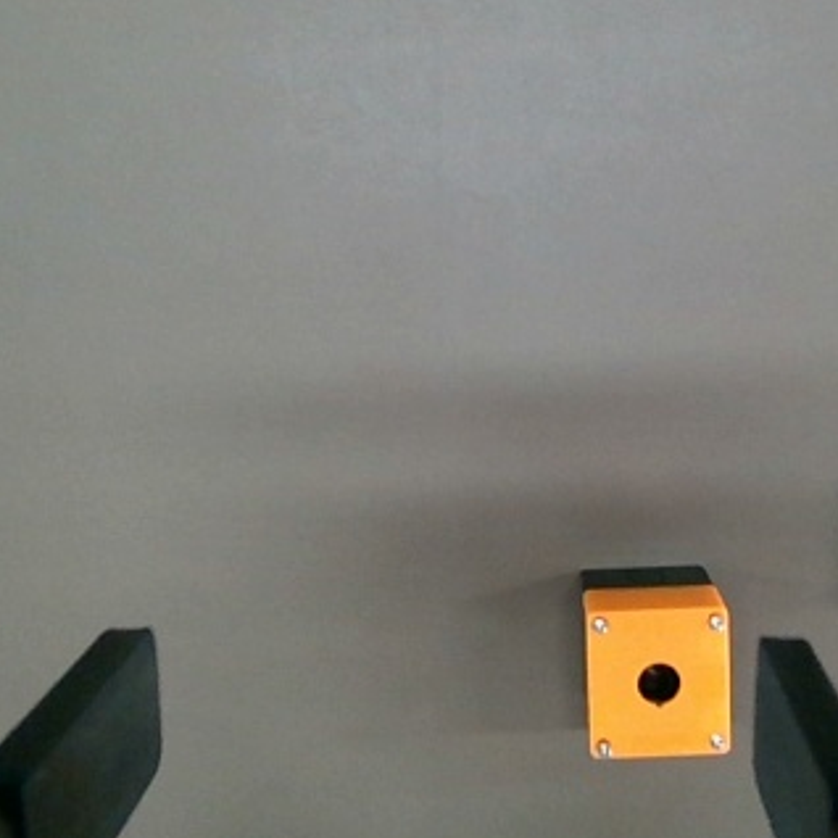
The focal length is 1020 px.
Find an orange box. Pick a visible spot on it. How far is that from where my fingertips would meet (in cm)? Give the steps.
Where the fingertips would meet: pixel (466, 662), depth ≈ 16.4 cm
Orange box: pixel (660, 623), depth ≈ 52.1 cm
Ahead = object depth - fingertip depth = 52.1 - 16.4 = 35.7 cm
Right of the fingertips ≈ 7.5 cm
Down from the fingertips ≈ 11.0 cm
Total distance = sqrt(ahead^2 + right^2 + down^2) = sqrt(35.7^2 + 7.5^2 + 11.0^2) = 38.1 cm
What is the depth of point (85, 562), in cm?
57.2
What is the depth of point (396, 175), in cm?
55.6
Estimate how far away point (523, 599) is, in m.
0.576
